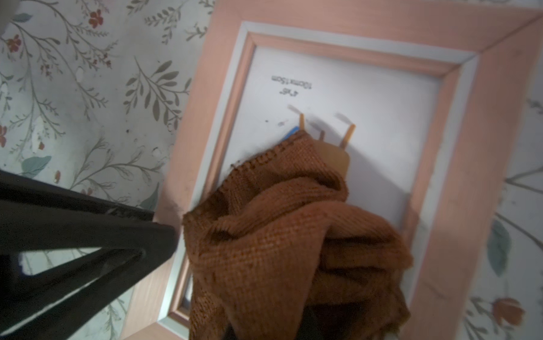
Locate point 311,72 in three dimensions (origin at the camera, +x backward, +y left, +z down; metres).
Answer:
(-0.114, -0.023, -0.052)

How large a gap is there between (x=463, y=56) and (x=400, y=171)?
0.056 meters

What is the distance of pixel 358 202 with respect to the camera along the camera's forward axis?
0.106 metres

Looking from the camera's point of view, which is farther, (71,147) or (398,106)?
(71,147)

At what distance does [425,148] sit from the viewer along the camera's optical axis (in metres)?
0.098

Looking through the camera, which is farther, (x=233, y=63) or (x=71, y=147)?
(x=71, y=147)

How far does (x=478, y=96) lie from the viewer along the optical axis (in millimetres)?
88

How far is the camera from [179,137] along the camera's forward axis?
0.121 metres

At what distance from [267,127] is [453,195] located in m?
0.095

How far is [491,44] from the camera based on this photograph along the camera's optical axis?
0.089 m

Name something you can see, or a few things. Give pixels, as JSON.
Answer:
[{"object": "brown cloth", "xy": [282, 239]}]

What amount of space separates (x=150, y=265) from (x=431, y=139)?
146 millimetres

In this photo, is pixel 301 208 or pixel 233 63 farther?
pixel 233 63

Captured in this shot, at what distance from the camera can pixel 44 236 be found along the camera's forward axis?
61mm

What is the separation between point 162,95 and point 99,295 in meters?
0.111

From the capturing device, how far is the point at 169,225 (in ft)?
0.378

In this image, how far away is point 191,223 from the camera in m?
0.106

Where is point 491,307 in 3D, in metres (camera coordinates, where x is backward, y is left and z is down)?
(-0.092, -0.099, 0.057)
